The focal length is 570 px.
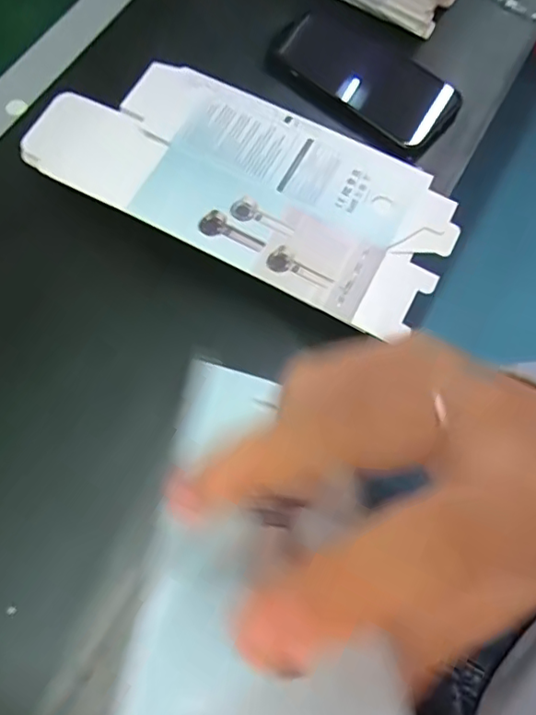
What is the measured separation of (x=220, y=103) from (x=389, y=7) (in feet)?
0.606

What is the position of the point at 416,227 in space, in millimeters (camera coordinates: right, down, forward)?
(99, -86, 377)

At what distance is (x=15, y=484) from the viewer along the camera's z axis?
46.1cm

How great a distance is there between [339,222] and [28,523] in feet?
1.105

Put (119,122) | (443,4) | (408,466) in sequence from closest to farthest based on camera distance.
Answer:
(408,466), (119,122), (443,4)

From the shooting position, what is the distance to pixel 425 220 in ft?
1.242

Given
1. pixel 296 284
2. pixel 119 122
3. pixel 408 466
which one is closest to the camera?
pixel 408 466

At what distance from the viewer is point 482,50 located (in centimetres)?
52.1

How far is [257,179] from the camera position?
0.380 metres

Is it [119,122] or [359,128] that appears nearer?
[119,122]

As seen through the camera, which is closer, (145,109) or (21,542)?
(145,109)

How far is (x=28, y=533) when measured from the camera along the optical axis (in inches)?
17.87

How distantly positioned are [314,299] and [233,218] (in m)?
0.076

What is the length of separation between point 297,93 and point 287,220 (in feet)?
0.481

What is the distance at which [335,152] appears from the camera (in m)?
0.392

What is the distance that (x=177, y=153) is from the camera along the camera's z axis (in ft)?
1.265

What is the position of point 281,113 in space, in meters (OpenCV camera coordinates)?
(0.009, -0.173, 0.404)

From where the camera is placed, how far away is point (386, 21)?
480 millimetres

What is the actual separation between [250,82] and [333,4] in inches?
4.47

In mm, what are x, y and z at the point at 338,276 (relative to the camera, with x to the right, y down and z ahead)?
(44, -51, 357)

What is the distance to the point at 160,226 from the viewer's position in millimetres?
365

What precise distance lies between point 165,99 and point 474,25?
0.299 metres
